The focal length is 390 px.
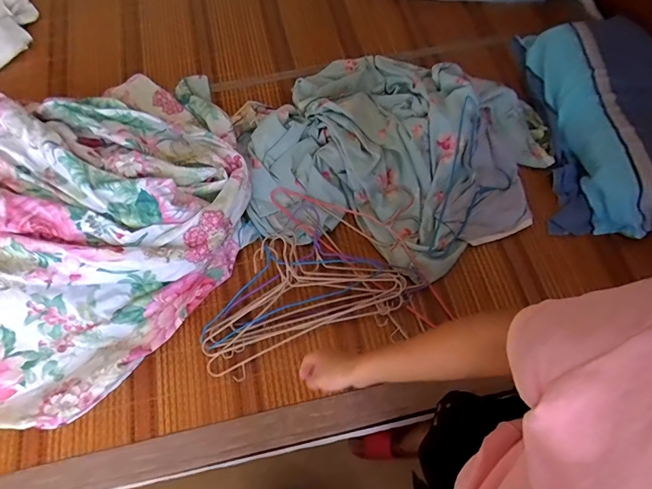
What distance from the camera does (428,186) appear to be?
86.7 cm

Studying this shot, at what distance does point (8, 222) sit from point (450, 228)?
85.1cm

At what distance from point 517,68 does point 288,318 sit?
81.8 centimetres

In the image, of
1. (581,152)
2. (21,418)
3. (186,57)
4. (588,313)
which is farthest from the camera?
(186,57)

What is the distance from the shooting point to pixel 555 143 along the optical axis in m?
0.89

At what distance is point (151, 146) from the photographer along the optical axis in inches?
34.23

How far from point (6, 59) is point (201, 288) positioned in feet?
2.91

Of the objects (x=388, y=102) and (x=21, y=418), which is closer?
(x=21, y=418)

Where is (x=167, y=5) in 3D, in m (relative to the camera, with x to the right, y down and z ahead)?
(-0.474, -0.714, 1.172)

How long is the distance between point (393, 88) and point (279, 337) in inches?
26.19

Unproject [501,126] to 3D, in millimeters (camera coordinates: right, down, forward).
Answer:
(414, -277, 919)

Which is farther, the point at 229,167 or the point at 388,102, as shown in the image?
the point at 388,102

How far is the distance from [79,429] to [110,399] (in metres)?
0.07

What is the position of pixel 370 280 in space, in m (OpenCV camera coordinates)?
(0.093, 0.075, 0.808)

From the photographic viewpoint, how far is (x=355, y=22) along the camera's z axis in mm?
1160

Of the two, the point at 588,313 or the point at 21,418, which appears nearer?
the point at 588,313

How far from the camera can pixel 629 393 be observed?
0.620ft

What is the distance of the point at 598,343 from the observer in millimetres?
206

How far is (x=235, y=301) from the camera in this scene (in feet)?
2.71

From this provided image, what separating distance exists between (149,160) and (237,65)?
46.2 cm

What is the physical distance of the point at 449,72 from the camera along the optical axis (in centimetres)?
91.4

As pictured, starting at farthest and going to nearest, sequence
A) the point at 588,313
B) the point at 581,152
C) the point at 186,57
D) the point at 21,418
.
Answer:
the point at 186,57, the point at 581,152, the point at 21,418, the point at 588,313

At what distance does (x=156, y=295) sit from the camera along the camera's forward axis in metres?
0.80
